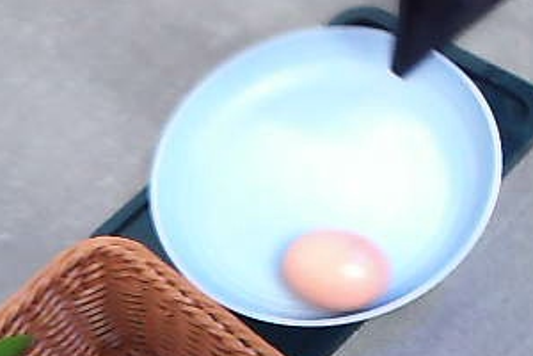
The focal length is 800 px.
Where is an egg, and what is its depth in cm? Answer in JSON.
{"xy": [336, 269], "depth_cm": 44.1}
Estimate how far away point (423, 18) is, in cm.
45.5
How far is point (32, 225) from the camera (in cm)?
54.1
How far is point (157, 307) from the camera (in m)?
0.431
